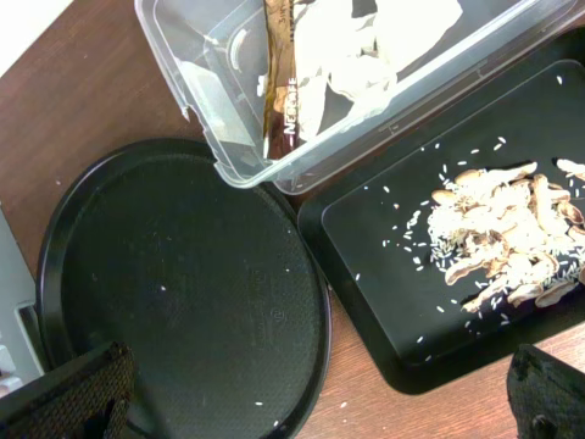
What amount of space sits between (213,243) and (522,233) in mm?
288

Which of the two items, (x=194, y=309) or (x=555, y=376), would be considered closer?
(x=555, y=376)

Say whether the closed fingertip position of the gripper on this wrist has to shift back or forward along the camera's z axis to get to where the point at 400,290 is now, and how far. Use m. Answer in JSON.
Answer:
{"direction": "forward", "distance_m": 0.257}

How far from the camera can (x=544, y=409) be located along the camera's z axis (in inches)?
3.03

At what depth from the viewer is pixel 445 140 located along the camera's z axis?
1.090 ft

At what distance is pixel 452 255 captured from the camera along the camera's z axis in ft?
1.089

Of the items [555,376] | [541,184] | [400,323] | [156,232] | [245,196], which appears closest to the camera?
[555,376]

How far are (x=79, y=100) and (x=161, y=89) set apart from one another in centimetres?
11.6

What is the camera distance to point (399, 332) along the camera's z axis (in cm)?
35.3

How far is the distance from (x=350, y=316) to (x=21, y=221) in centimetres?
43.9

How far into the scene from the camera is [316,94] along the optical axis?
1.137ft

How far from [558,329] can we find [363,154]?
212mm

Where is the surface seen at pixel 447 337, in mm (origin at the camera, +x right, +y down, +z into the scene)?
(136, 103, 338)

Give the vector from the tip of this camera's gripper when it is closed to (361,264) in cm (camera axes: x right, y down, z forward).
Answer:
(5.8, 0.6, 26.8)

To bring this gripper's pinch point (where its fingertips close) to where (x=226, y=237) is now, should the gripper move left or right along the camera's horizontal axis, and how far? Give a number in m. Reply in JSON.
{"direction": "left", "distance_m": 0.073}

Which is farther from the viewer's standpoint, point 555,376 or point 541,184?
point 541,184

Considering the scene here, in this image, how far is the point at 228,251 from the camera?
410 mm

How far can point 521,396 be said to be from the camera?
86 mm

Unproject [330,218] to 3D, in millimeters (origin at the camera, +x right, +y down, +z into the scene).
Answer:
(37, -1, 372)

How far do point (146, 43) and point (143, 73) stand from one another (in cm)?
3.3

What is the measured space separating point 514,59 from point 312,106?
0.171 metres

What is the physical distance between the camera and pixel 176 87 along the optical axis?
305 millimetres

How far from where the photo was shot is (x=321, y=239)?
0.372 metres

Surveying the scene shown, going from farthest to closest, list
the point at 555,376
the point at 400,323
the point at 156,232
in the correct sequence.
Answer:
1. the point at 156,232
2. the point at 400,323
3. the point at 555,376

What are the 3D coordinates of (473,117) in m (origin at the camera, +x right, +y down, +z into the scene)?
(0.153, -0.086, 0.324)

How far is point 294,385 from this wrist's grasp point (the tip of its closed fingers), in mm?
323

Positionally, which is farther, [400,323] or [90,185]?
[90,185]
